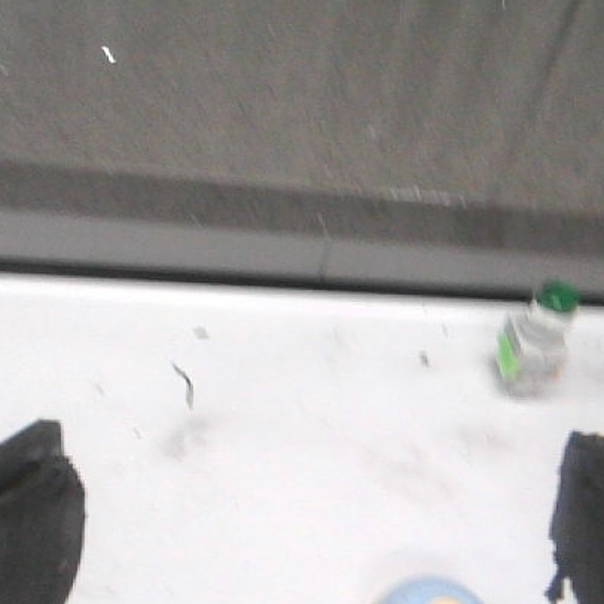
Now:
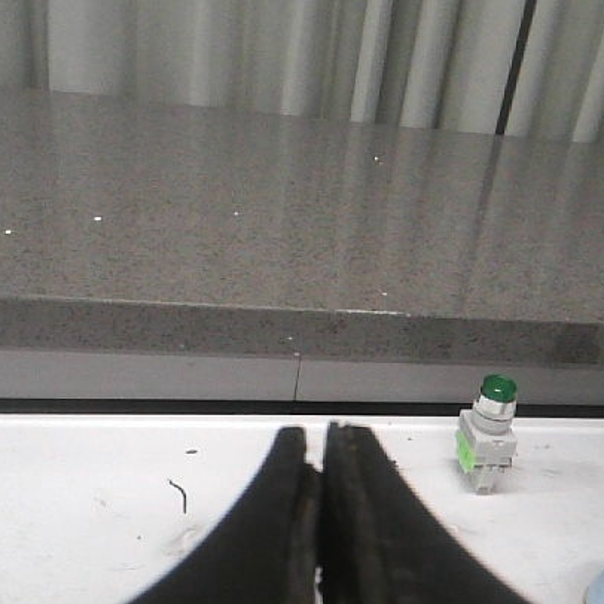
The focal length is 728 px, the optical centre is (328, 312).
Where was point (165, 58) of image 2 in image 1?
out of view
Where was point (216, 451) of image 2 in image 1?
[229, 335]
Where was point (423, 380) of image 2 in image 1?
[469, 269]
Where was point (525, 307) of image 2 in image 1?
[600, 192]
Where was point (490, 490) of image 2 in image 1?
[529, 395]
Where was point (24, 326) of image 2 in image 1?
[16, 186]
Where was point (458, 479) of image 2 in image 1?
[496, 382]
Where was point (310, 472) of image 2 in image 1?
on the gripper
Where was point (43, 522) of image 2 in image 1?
[38, 411]
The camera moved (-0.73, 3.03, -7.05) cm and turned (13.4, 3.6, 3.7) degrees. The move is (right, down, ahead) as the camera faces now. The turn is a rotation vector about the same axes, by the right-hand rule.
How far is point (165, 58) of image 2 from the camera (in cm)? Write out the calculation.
Same point in image 1: out of view, so can't triangulate
Estimated depth ≈ 105.5 cm
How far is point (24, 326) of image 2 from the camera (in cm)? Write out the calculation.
Same point in image 1: (16, 186)
Lens distortion: small
With the camera's turn undone = (16, 186) rotated by (-13.4, -3.6, -3.7) degrees = (-39, 379)
Parallax in x = -39 − 24 = -63 px
Pixels from centre = -39 − 328 = -367 px
Depth = (focal length × move right − pixels from centre × move ahead) ÷ parallax = (728 × (-0.73) − (-367) × (-7.05)) ÷ (-63) = (-531.44 − 2587.35) ÷ (-63) = -3118.79 ÷ (-63) = 49.5 cm
